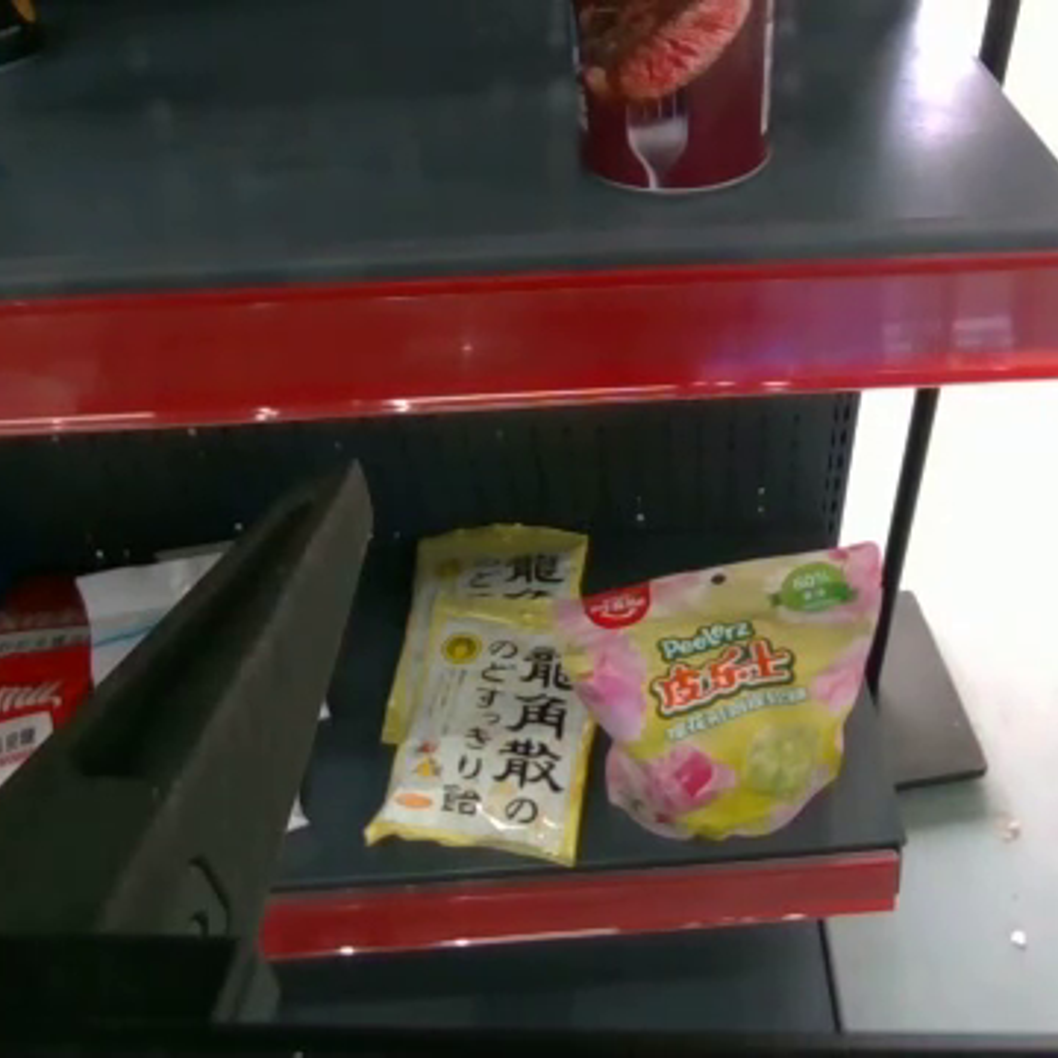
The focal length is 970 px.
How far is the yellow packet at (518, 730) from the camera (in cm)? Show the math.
Real size ~ 11.9 cm
Edges: (412, 717), (587, 739)
Apparent size = sqrt((587 - 412)**2 + (739 - 717)**2) = 176 px
Distance = focal length * real size / apparent size = 970 * 11.9 / 176 = 65.6 cm
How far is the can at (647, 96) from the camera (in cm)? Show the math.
Real size ~ 6.1 cm
Edges: (580, 96), (768, 96)
Apparent size = 768 - 580 = 188 px
Distance = focal length * real size / apparent size = 970 * 6.1 / 188 = 31.5 cm
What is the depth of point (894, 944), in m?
1.13
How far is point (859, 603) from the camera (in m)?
0.53
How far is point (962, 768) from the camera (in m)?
1.27
